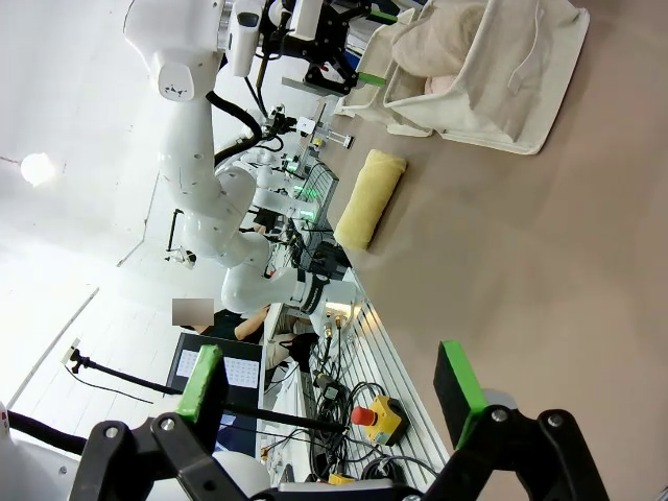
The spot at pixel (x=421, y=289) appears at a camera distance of 0.55m.
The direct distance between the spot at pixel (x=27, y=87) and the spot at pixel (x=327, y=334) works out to 5.13m.
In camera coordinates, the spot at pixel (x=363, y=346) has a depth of 1.01m.
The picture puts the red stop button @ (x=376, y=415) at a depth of 0.71m.
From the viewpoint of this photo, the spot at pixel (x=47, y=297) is 3.20m away.
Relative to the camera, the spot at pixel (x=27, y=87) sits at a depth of 3.35m.
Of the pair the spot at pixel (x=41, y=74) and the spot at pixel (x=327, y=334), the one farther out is the spot at pixel (x=41, y=74).
